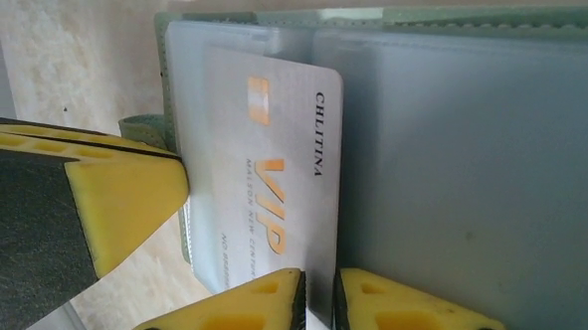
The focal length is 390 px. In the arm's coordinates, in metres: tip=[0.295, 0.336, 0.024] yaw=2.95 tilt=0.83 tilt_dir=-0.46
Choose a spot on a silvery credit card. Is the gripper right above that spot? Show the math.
Silvery credit card: at (274, 185)
Going straight down, the gripper lands at: (321, 287)
Error right in the picture ~ -0.018 m
Error up in the picture ~ 0.022 m
Picture right, in the arm's axes = (cos(yaw), sin(yaw)) = (cos(2.95), sin(2.95)) = (-0.982, 0.190)
Picture up, in the arm's axes = (-sin(yaw), cos(yaw)) = (-0.190, -0.982)
Move = error right * picture right + error up * picture up = -0.018 * (-0.982, 0.190) + 0.022 * (-0.190, -0.982) = (0.013, -0.025) m
Target = tip + move = (0.295, 0.336) + (0.013, -0.025) = (0.308, 0.311) m
Length of the move = sqrt(0.013**2 + (-0.025)**2) = 0.028 m
Lined up (within 0.02 m)? 0.028 >= 0.02, so no
